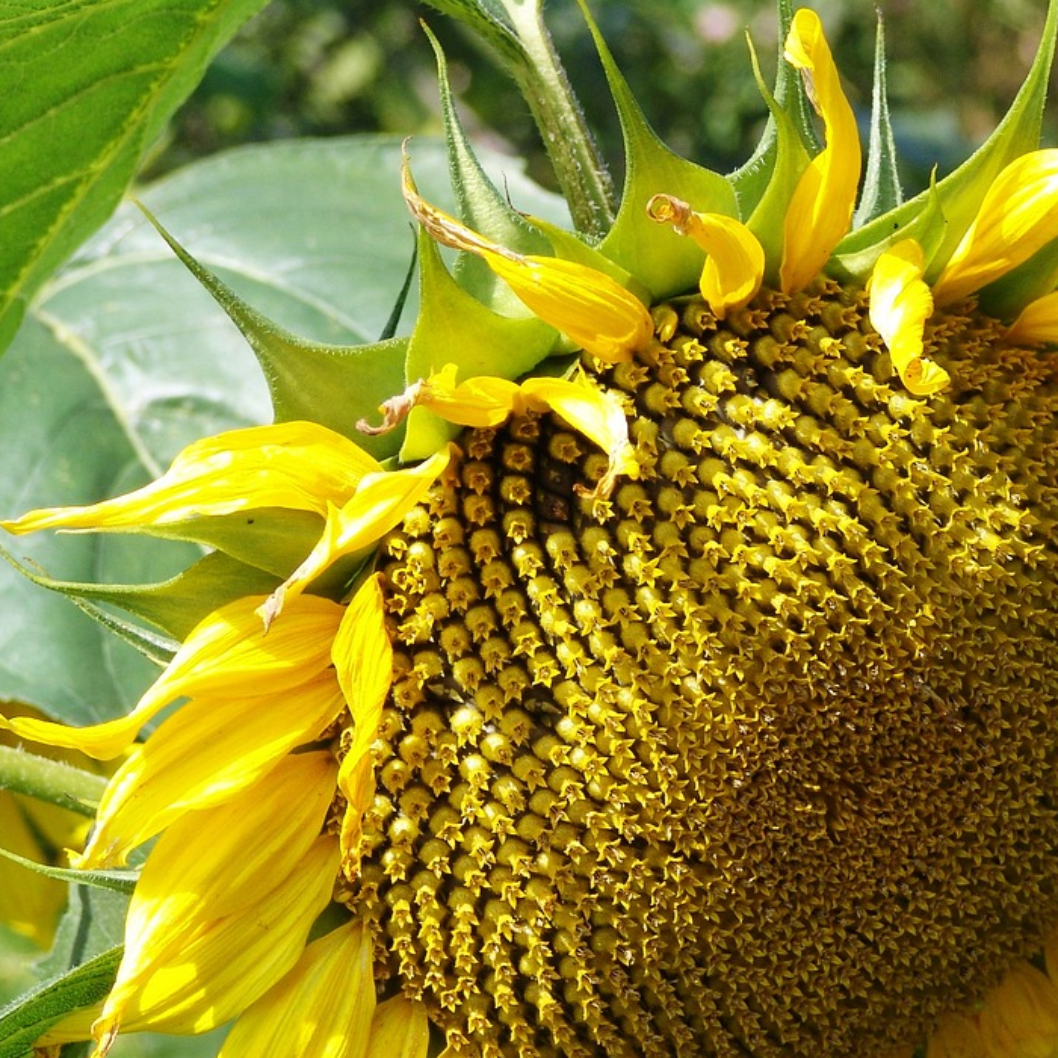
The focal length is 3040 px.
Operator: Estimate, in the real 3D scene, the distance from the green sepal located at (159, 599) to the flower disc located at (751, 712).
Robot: 104 mm.
